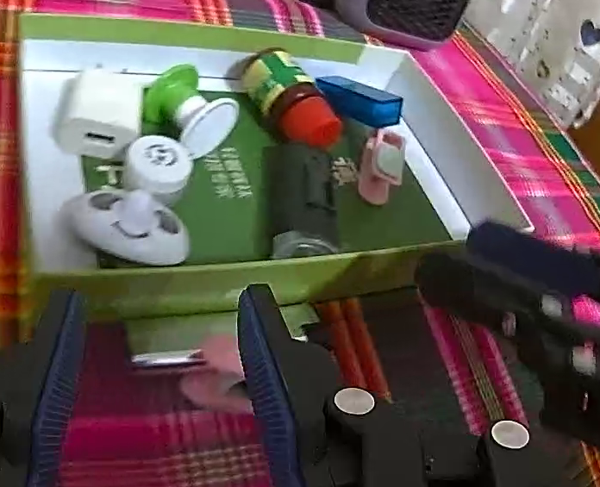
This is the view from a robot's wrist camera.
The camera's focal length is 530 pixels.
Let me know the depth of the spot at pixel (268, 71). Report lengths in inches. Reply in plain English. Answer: The spot at pixel (268, 71) appears at a camera distance of 10.3in.
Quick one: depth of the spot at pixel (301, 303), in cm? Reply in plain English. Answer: Measured from the camera, the spot at pixel (301, 303) is 20.9cm away.
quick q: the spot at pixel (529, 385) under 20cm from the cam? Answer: Nope.
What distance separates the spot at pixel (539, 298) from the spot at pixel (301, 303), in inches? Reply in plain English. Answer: The spot at pixel (539, 298) and the spot at pixel (301, 303) are 3.7in apart.
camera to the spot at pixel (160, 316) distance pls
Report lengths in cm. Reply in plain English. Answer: The camera is separated from the spot at pixel (160, 316) by 18.0cm.
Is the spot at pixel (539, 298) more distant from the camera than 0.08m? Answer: Yep.
